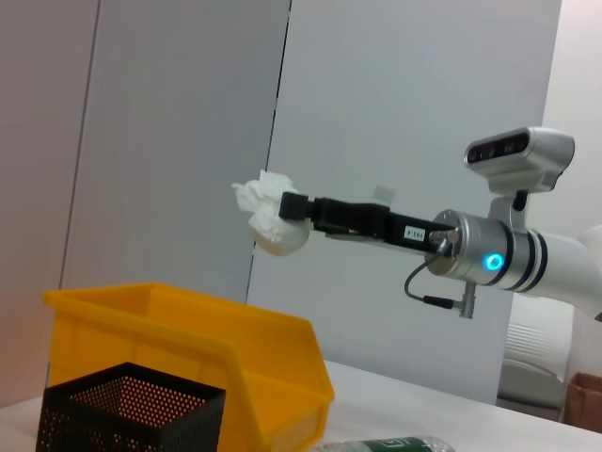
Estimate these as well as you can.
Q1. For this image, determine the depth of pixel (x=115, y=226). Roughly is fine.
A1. The z-distance from the camera to pixel (x=115, y=226) is 62cm.

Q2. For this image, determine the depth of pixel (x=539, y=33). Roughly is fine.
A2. The z-distance from the camera to pixel (x=539, y=33) is 81cm.

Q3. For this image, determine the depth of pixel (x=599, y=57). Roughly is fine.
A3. The z-distance from the camera to pixel (x=599, y=57) is 224cm.

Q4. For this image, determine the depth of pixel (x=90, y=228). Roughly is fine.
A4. The z-distance from the camera to pixel (x=90, y=228) is 59cm.

